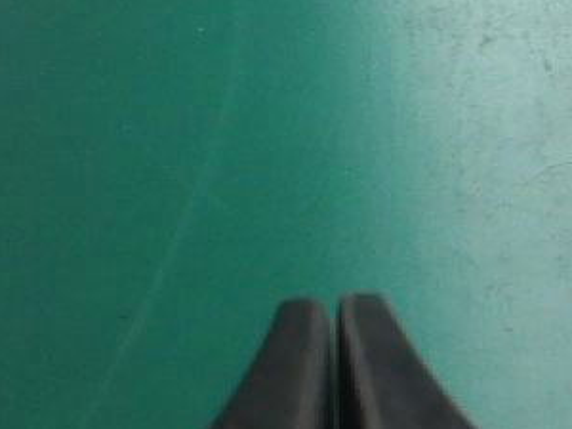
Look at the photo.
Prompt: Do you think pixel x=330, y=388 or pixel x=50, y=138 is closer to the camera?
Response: pixel x=330, y=388

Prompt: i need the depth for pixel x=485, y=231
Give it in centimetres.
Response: 35.3 centimetres

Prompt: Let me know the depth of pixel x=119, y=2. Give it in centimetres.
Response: 50.9 centimetres

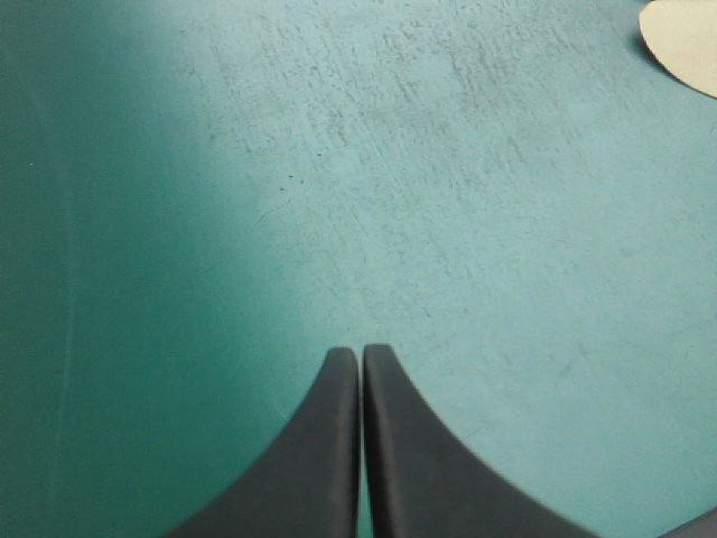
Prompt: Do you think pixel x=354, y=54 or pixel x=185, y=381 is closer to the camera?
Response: pixel x=185, y=381

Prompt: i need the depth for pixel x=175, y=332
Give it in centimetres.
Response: 38.5 centimetres

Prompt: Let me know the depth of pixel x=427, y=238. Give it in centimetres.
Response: 40.9 centimetres

